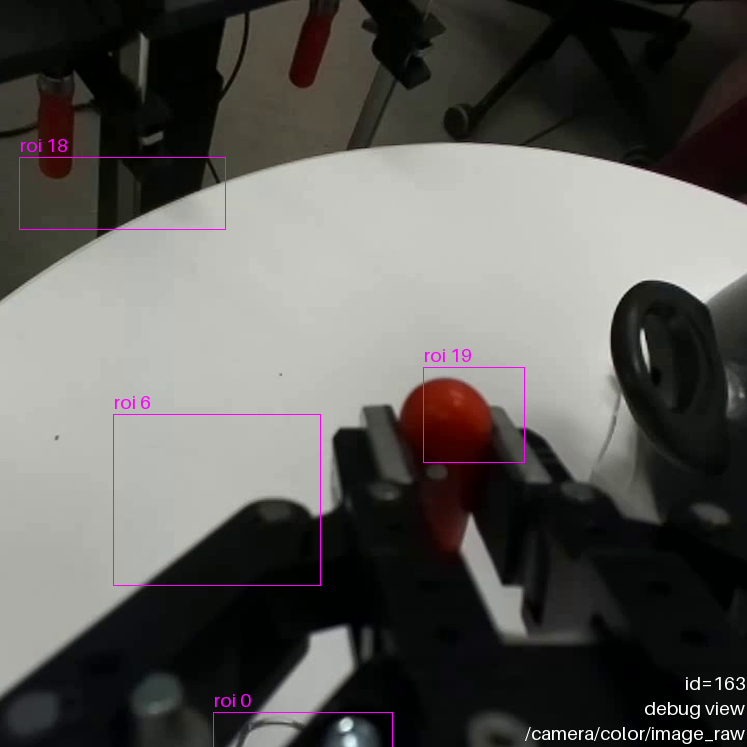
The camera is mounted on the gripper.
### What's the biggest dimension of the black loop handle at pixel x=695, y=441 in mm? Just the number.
79

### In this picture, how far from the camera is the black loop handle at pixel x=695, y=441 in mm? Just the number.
289

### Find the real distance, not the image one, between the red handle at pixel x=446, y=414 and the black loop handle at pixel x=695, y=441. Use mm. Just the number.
181

